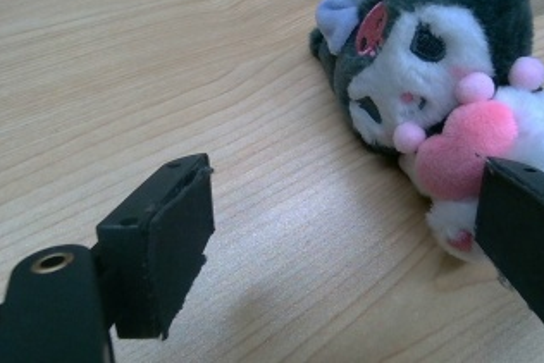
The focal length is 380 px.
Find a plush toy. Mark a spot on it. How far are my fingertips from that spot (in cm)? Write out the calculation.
Where the fingertips would meet: pixel (340, 181), depth ≈ 11.4 cm
Plush toy: pixel (420, 40), depth ≈ 11.8 cm
Forward = object depth - fingertip depth = 11.8 - 11.4 = 0.4 cm
Right of the fingertips ≈ 2.6 cm
Down from the fingertips ≈ -4.4 cm
Straight-line distance = √(forward² + right² + down²) = √(0.4² + 2.6² + (-4.4)²) = 5.1 cm
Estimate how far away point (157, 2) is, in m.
0.214
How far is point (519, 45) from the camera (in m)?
0.099
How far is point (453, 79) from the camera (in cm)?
11.5
